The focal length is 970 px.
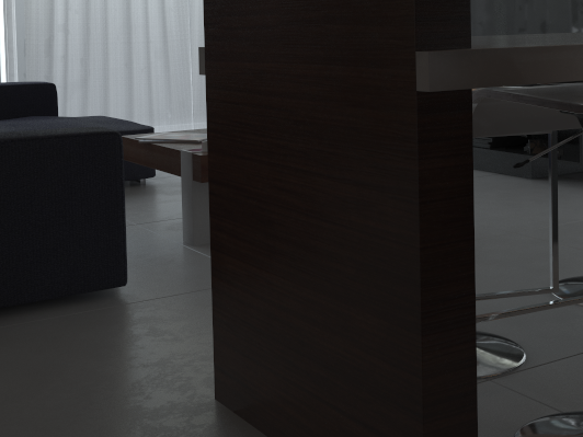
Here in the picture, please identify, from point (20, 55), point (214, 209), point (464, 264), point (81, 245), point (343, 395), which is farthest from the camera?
point (20, 55)

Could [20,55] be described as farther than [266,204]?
Yes

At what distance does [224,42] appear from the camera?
1.94 meters

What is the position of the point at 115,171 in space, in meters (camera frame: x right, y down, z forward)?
(-0.52, -0.14, 2.90)

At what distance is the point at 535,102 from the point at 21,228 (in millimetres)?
1657

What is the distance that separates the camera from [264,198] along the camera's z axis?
1874mm

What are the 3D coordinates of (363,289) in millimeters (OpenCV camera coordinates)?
(118, 114, 1618)

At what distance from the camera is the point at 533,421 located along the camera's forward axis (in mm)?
1993

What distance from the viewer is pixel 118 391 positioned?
7.35 feet

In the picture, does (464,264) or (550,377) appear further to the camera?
(550,377)

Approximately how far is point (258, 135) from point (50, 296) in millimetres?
1234

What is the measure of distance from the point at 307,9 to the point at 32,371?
1200 millimetres

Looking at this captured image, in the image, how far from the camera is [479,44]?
5.48 feet

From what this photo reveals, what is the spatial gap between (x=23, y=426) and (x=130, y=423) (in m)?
0.22

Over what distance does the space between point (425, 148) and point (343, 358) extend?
0.44 metres

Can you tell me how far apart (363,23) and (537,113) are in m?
0.55

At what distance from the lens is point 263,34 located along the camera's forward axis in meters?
1.80

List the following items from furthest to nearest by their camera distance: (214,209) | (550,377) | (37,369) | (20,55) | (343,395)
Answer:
(20,55)
(37,369)
(550,377)
(214,209)
(343,395)

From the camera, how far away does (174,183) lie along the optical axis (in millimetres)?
4996

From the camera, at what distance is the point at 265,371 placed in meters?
1.95

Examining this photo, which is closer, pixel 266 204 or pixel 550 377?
pixel 266 204

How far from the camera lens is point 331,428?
1.76m

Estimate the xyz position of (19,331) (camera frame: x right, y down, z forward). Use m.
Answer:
(-0.73, 0.29, 2.69)
